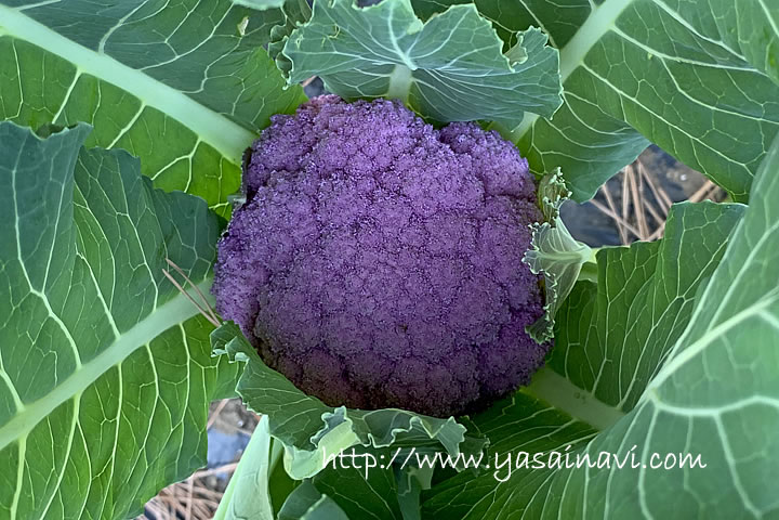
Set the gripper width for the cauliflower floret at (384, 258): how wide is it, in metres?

I'd put it at 0.156 m.

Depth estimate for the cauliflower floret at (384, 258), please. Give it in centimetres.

The camera is 55.4 cm from the cauliflower floret at (384, 258).

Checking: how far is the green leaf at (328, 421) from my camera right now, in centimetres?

It's roughly 48.8 cm from the lens.

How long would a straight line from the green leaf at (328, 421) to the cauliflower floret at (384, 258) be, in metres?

Around 0.099 m.

